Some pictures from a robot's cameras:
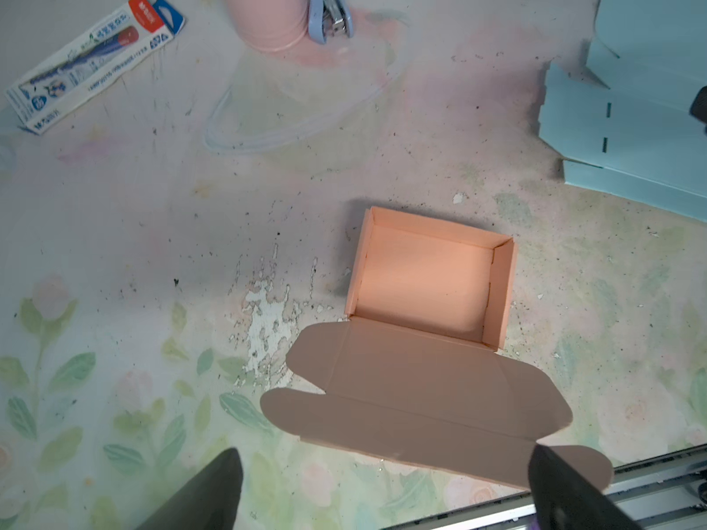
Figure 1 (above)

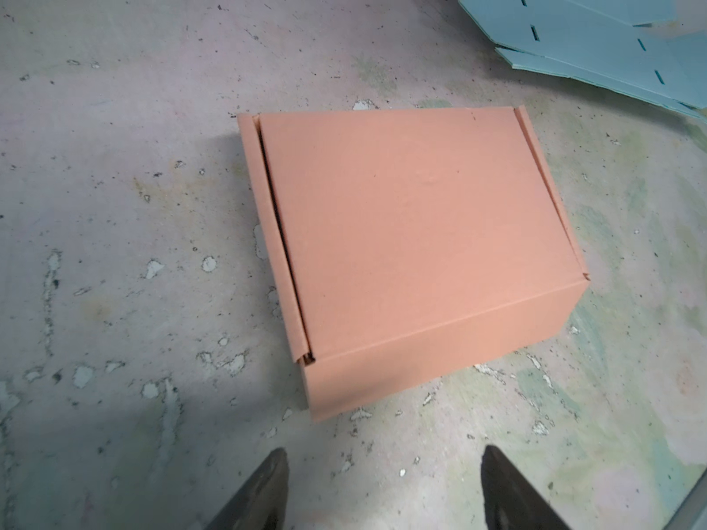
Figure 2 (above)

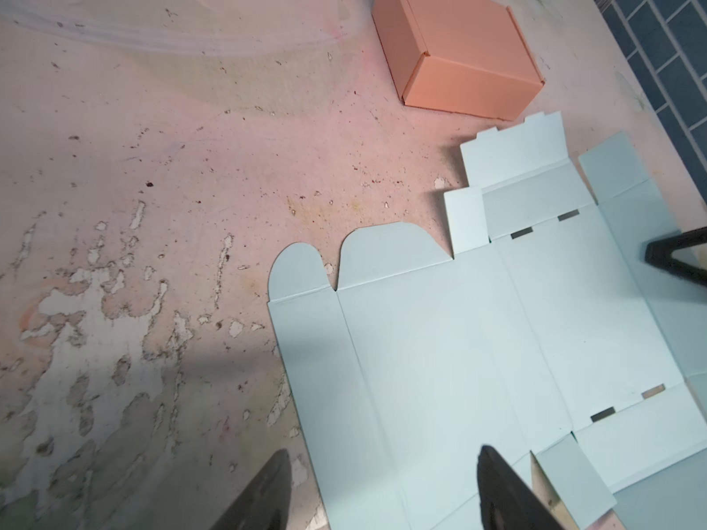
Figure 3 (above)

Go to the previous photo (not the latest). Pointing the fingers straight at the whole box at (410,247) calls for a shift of 1.4 cm to the right and 4.4 cm up.
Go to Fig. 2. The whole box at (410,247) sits 13.1 cm from the camera.
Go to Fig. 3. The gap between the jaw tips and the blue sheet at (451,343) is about 13.2 cm.
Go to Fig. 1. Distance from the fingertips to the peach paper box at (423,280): 24.8 cm.
